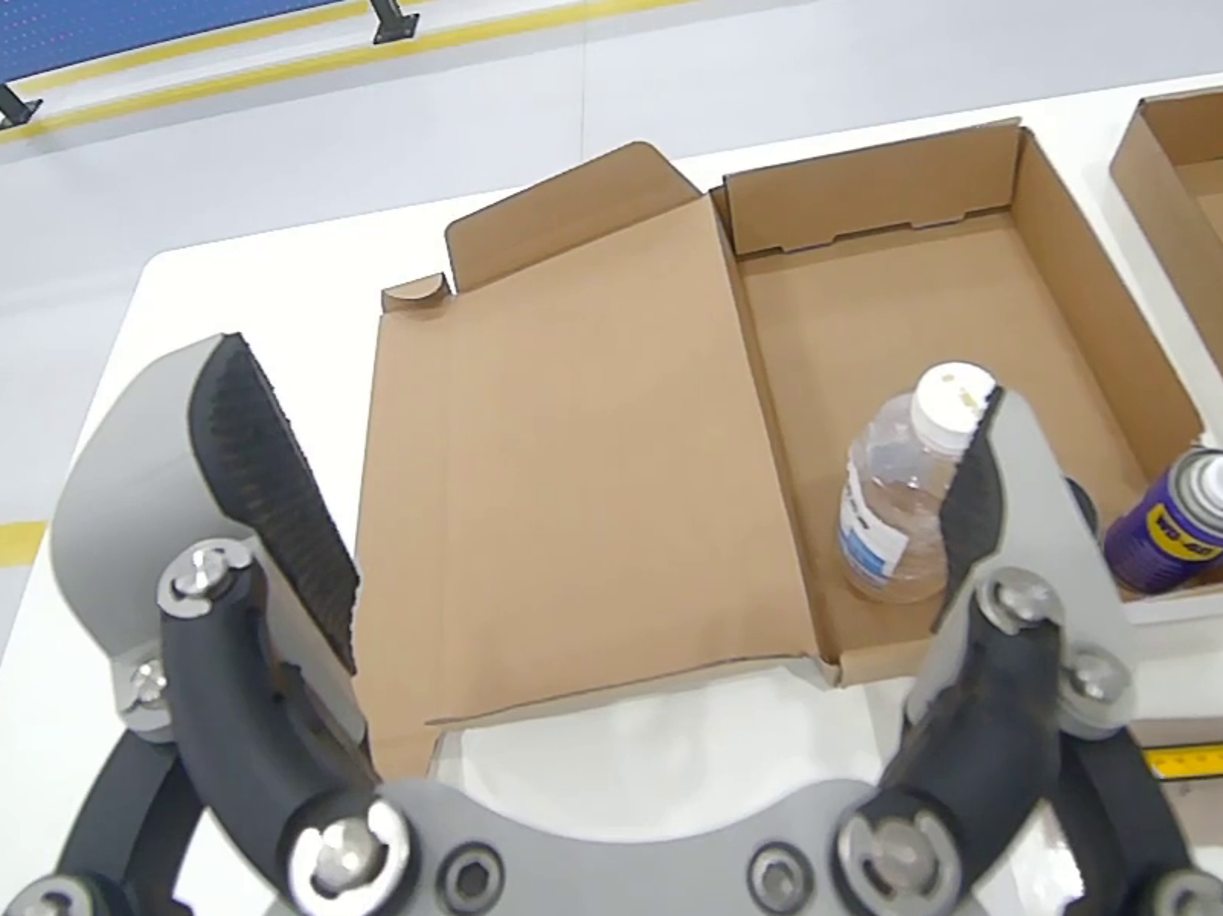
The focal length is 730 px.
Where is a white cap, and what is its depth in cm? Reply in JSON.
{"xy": [950, 401], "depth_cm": 26.6}
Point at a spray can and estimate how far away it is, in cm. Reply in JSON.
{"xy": [1208, 508], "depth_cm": 30.6}
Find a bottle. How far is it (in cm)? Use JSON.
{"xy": [903, 462], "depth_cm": 29.4}
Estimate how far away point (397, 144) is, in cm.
200.7
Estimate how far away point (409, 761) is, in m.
0.388
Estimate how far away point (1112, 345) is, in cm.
42.5
